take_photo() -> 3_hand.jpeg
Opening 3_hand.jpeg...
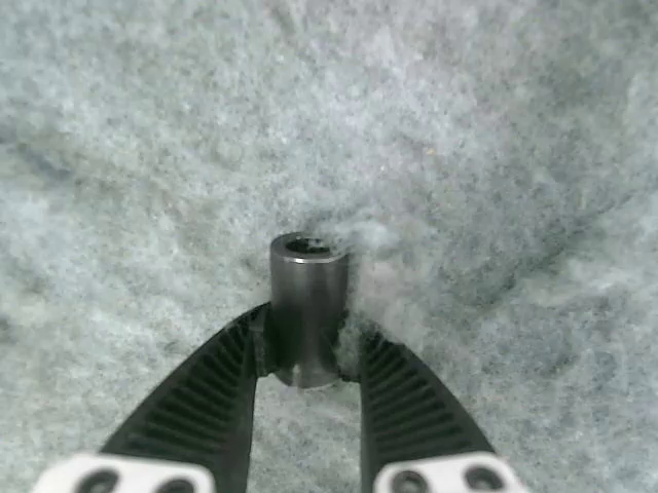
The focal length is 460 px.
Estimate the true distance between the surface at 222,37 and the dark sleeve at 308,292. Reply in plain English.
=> Roughly 2.5 inches in a straight line.
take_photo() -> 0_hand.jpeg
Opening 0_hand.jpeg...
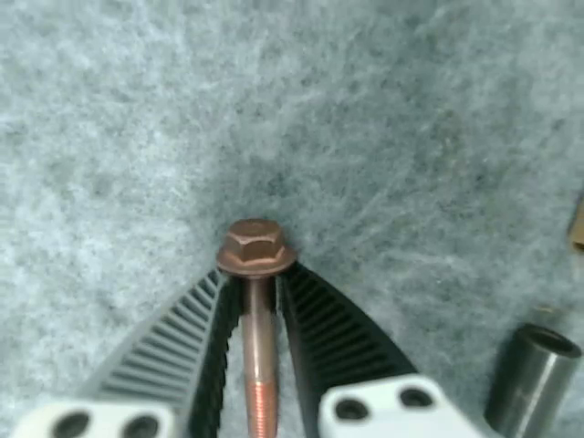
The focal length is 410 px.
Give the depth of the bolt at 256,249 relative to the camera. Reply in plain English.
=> It's roughly 4.4 inches from the lens.
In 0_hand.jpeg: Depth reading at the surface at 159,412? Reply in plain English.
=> Estimated at 2.8 inches.
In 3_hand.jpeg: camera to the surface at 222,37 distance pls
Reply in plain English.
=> I'd estimate 4.3 inches.
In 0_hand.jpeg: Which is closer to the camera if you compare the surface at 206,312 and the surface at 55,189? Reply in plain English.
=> The nearer one is the surface at 206,312.
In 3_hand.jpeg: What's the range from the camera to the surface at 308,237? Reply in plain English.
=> 4.7 inches from the camera.
